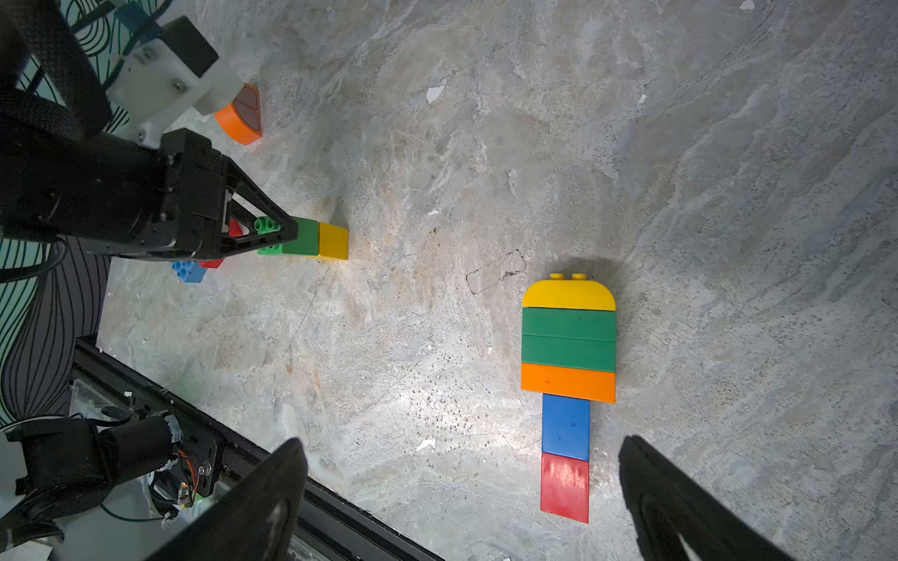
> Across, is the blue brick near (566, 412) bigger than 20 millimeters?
yes
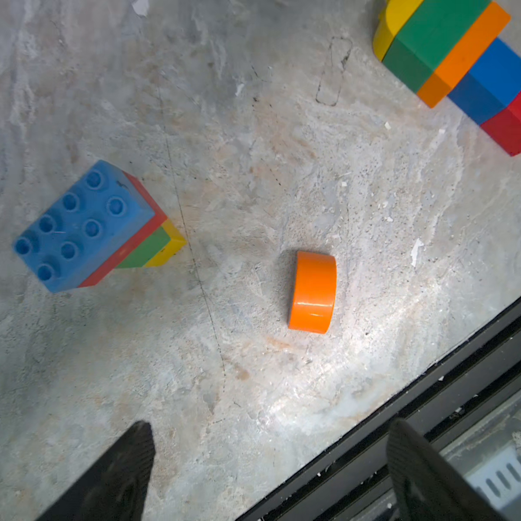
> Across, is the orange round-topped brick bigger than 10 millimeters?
yes
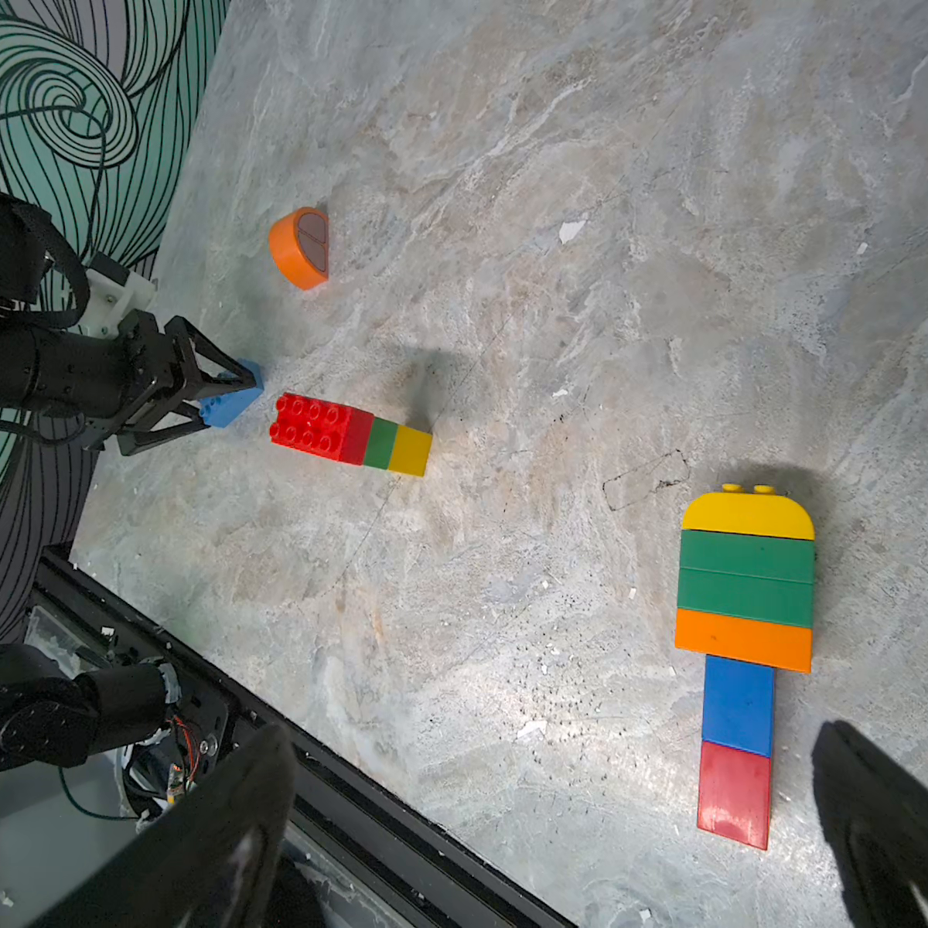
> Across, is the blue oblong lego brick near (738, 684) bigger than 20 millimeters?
yes
